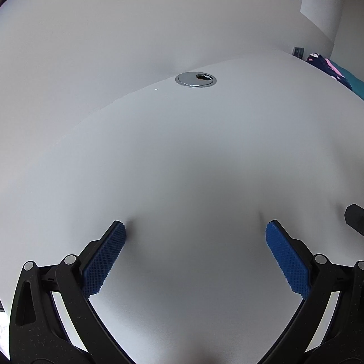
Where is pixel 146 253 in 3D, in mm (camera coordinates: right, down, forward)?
(-26, 51, 115)

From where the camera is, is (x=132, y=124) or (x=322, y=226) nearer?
(x=322, y=226)

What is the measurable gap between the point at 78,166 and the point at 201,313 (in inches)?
6.90

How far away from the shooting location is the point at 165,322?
8.7cm

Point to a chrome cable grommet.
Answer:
(196, 80)

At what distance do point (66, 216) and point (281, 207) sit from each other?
18.9cm

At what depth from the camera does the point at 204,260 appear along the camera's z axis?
0.111 meters

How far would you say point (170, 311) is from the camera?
3.60 inches

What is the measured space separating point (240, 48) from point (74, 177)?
41.9 centimetres

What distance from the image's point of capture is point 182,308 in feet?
0.304

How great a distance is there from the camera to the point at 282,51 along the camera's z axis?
410mm

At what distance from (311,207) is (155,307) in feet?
0.504

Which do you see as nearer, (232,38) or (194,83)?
(194,83)

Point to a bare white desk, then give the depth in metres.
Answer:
[196,157], 0.159 metres

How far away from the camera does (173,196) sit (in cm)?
13.8

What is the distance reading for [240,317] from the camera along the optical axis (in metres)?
0.085

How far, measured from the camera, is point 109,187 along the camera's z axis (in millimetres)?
145

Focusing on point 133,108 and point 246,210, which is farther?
point 133,108

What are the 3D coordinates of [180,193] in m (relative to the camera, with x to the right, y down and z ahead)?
(-0.002, 0.010, 0.140)
